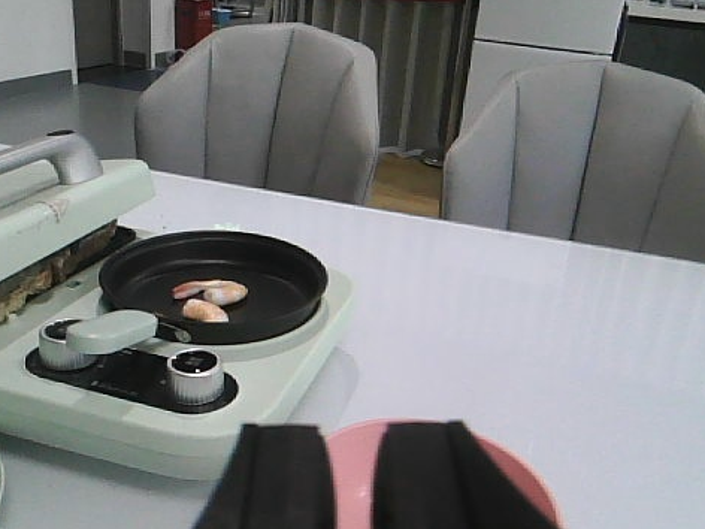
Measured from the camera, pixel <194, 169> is 57.1 in away.
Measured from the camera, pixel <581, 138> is 51.3 in away.
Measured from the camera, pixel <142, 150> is 55.0 in away.
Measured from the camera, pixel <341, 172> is 52.3 in away.
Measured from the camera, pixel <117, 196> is 22.2 in away.
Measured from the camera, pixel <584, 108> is 51.2 in away.
